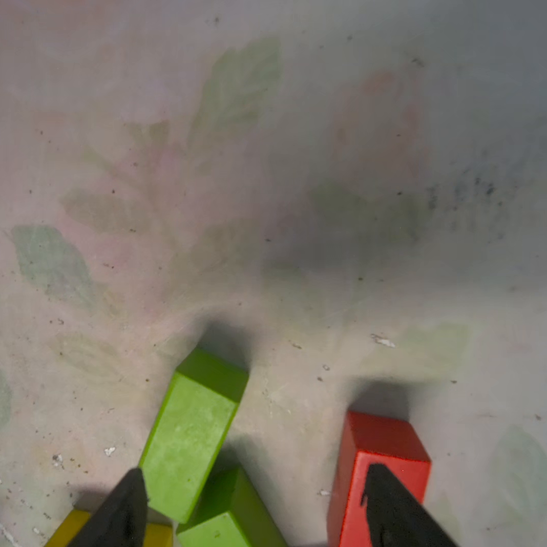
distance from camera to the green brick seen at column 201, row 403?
14.2 cm
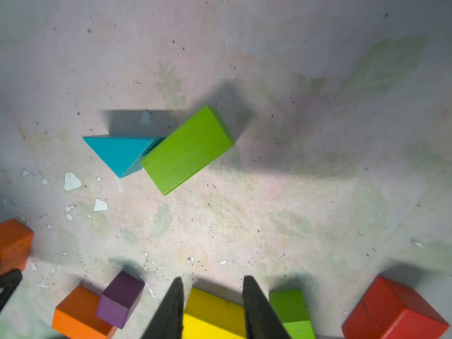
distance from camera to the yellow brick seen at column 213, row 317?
16.7 cm
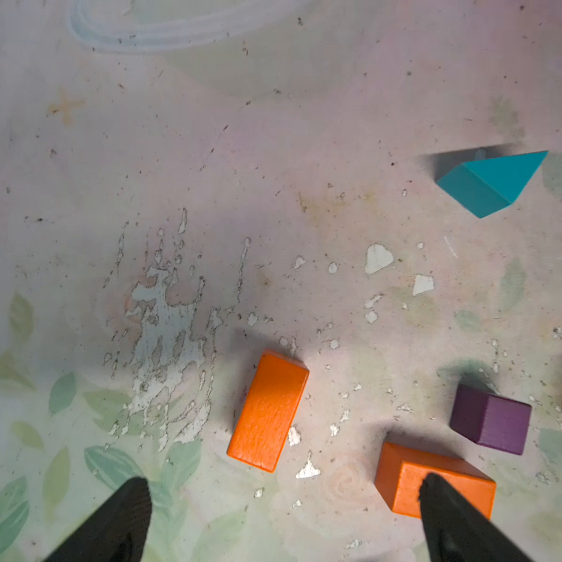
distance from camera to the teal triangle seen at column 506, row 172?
18.8 cm
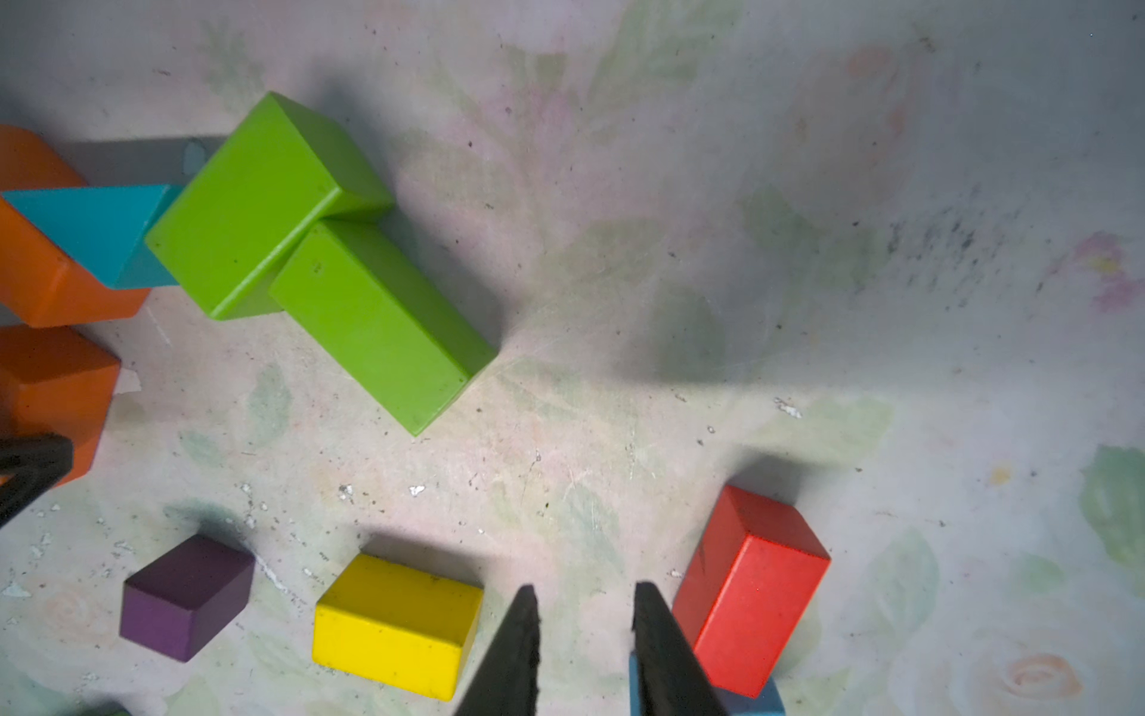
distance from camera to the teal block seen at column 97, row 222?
12.1 cm
